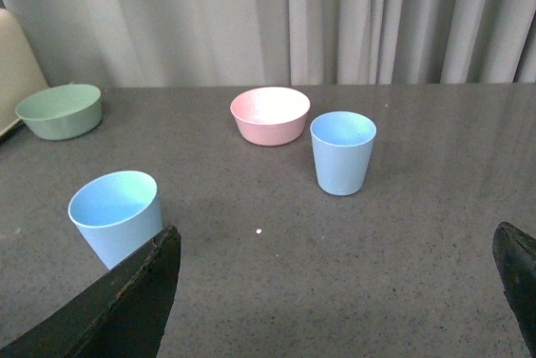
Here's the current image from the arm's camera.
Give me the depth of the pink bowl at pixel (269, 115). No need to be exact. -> 25 in
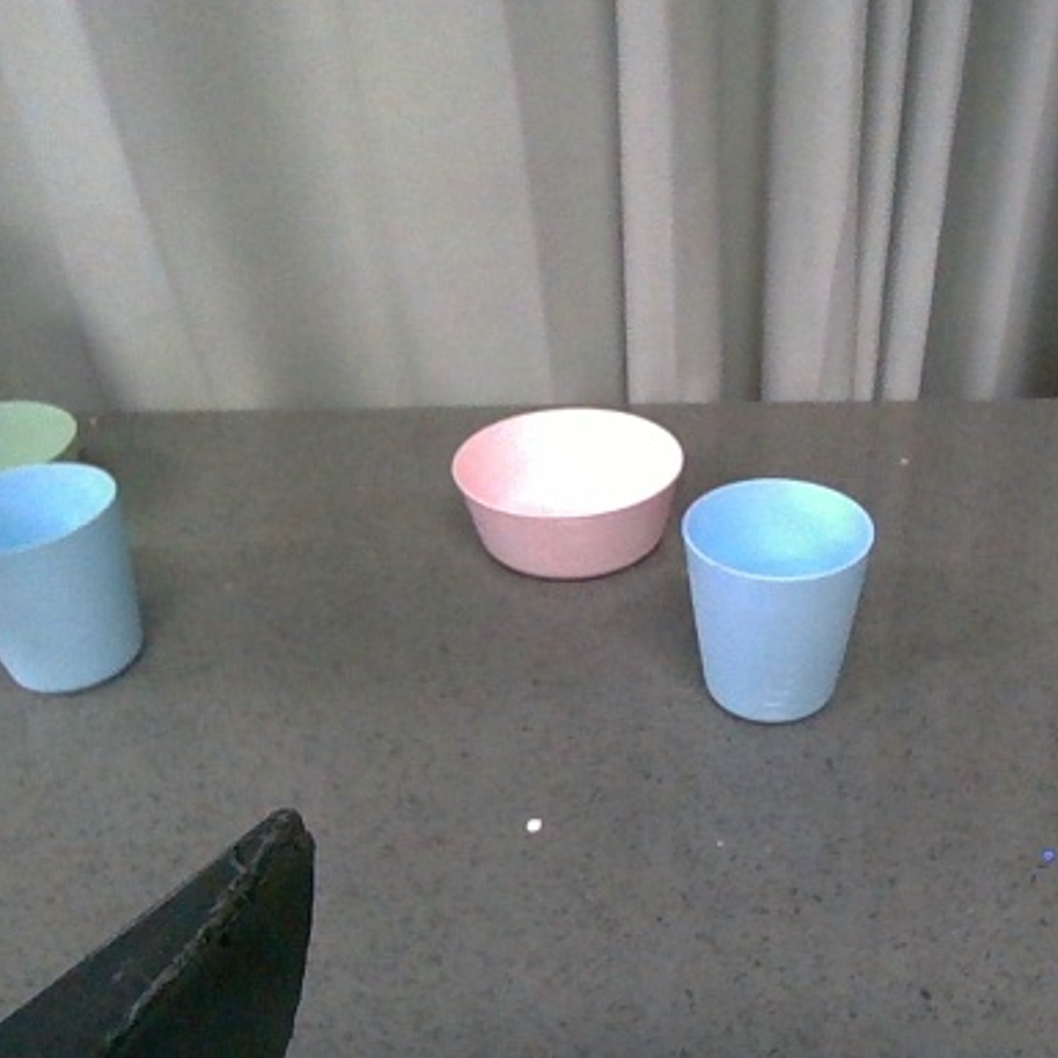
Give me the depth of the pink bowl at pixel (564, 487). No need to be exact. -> 25 in
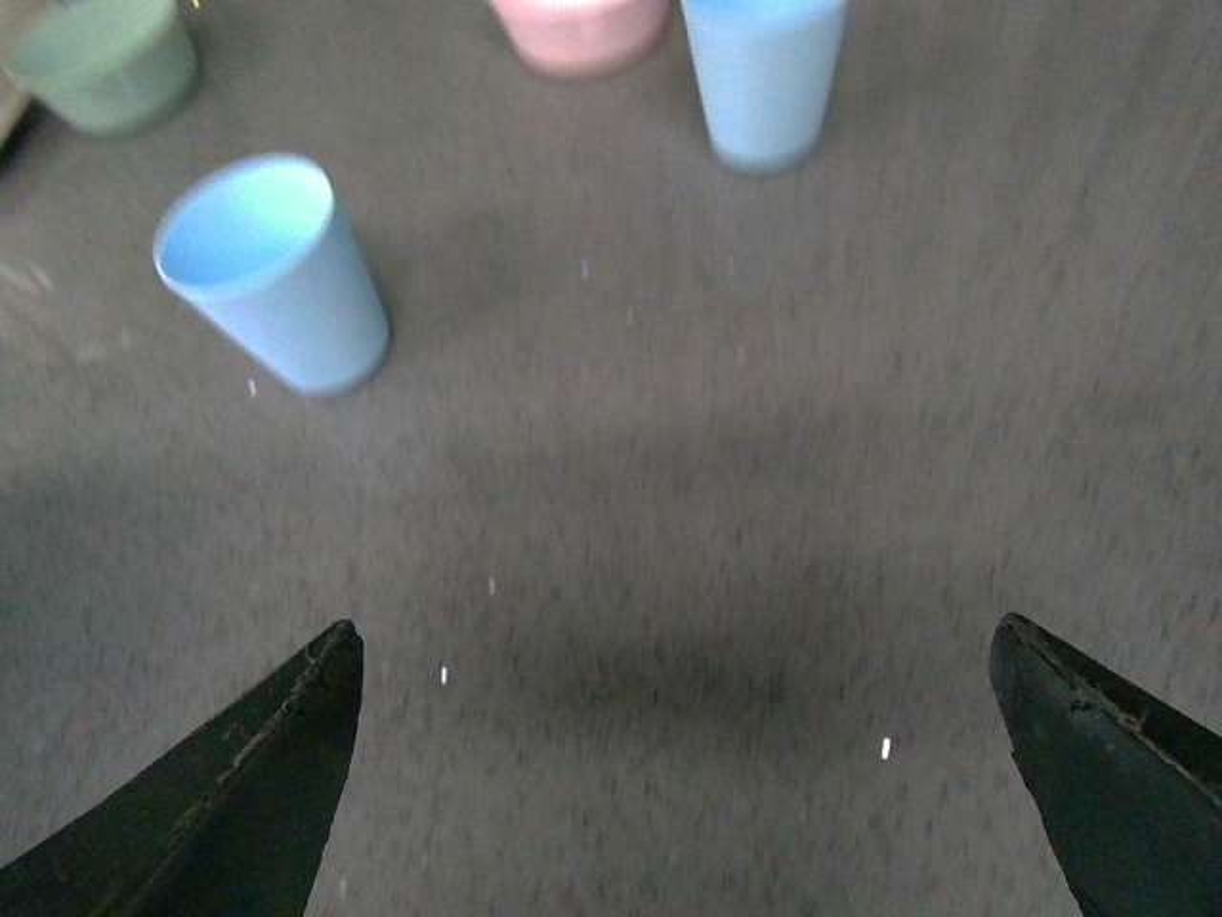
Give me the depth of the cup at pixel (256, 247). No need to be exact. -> 14 in
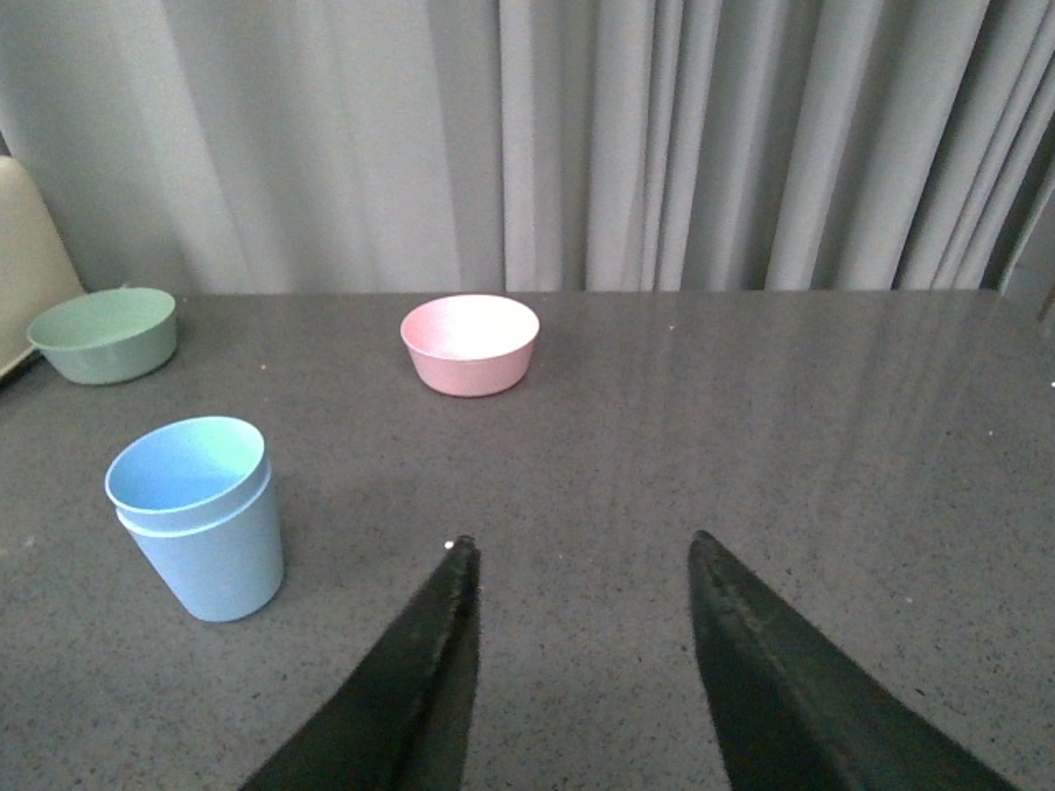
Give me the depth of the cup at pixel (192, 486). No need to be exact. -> 15 in
